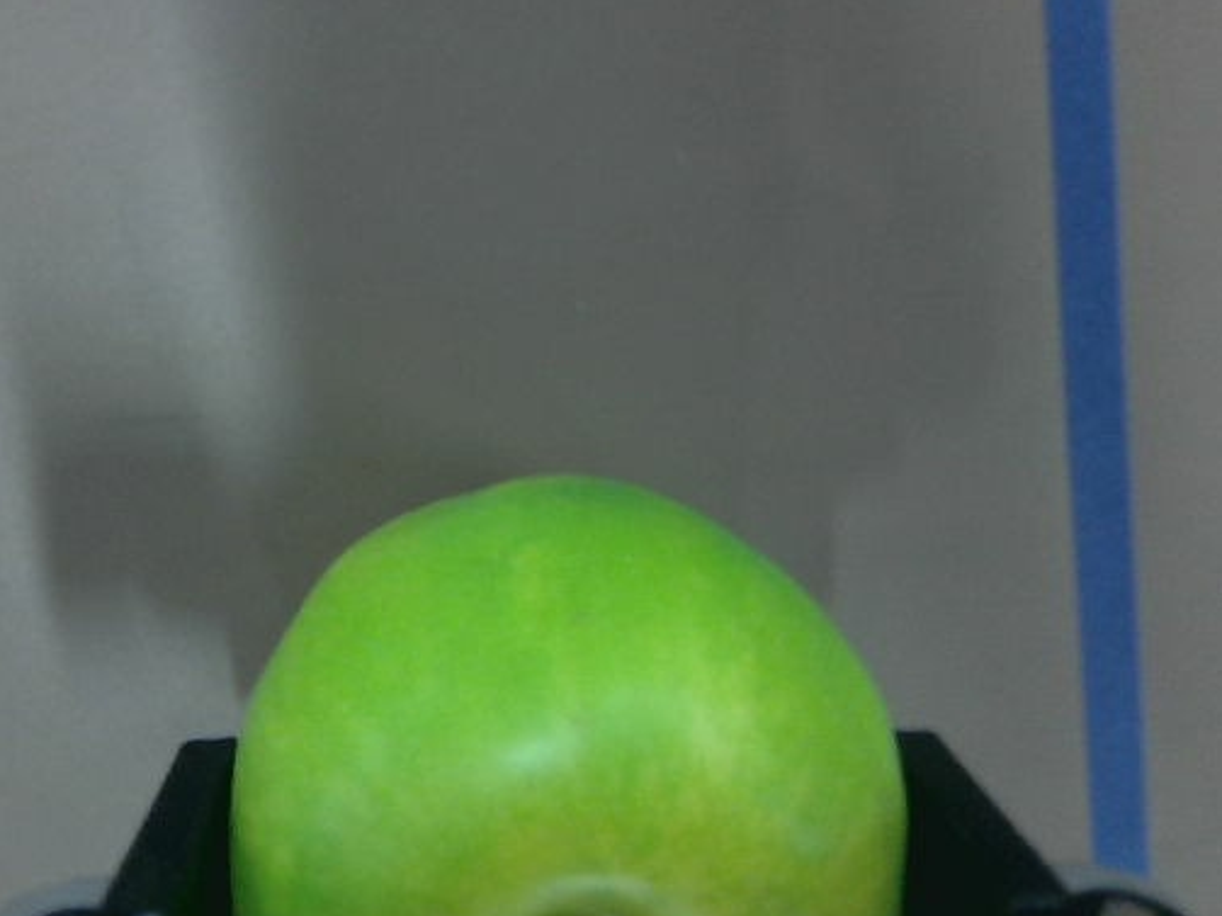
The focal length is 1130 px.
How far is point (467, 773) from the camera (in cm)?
11.4
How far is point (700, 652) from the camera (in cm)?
12.4
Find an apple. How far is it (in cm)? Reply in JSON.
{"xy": [547, 717], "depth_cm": 11.5}
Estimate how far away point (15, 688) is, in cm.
16.7
